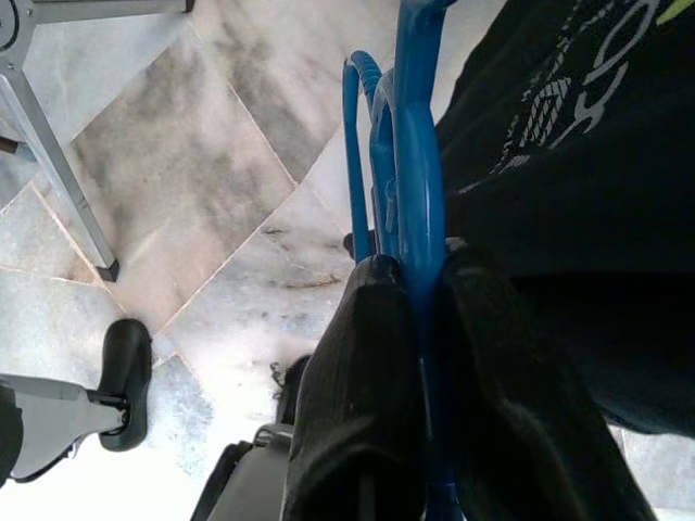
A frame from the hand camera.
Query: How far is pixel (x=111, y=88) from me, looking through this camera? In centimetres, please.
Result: Approx. 70 cm
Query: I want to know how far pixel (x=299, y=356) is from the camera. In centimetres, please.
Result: Approx. 68 cm
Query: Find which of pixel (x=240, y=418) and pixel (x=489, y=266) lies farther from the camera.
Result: Pixel (x=240, y=418)
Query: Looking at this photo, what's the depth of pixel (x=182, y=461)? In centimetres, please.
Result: Approx. 67 cm
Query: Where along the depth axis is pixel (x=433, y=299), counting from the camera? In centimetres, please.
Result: Approx. 8 cm
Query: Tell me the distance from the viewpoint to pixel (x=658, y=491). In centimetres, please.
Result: Approx. 69 cm
